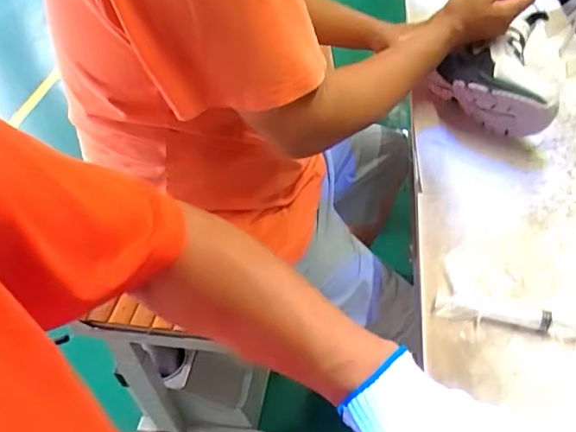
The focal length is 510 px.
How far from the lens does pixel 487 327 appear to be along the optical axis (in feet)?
1.662

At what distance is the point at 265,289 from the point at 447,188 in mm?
362

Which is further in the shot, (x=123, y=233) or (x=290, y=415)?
(x=290, y=415)

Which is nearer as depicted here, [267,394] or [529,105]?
[529,105]

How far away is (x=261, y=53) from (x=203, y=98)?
0.275ft

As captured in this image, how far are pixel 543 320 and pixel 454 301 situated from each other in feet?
0.287

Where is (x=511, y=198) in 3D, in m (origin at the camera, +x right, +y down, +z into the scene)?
(0.282, -0.022, 0.626)

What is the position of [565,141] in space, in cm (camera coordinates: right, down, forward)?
(39.5, -10.7, 70.0)

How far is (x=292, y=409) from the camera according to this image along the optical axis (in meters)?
1.175

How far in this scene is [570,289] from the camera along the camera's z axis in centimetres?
52.0

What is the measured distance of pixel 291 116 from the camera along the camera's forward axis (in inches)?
23.14

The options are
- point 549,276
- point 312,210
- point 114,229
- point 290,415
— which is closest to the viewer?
point 114,229

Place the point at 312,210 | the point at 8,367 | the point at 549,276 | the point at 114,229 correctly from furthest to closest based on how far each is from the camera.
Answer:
the point at 312,210 > the point at 549,276 > the point at 114,229 > the point at 8,367

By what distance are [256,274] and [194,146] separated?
314mm

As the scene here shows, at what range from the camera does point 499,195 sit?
632 mm

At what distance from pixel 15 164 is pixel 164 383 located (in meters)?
0.832

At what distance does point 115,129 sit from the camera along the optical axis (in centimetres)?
63.4

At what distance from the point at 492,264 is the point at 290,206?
325 mm

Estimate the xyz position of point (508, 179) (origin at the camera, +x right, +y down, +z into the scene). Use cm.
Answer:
(29.1, -4.9, 65.6)

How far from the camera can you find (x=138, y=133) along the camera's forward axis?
0.629m

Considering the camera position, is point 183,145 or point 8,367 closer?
point 8,367

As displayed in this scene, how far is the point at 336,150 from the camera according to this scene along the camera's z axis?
3.079 ft

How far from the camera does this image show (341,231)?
869 mm
